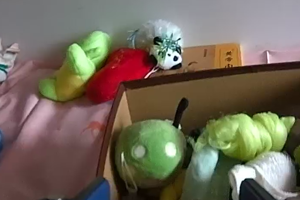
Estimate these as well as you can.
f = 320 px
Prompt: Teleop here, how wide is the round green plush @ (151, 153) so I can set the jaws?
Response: For the round green plush @ (151, 153), the width is 7.5 cm.

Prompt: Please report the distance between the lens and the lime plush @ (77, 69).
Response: The range from the camera to the lime plush @ (77, 69) is 58.9 cm.

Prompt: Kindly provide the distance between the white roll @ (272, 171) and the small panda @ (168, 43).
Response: A string stretched from the white roll @ (272, 171) to the small panda @ (168, 43) would measure 41.2 cm.

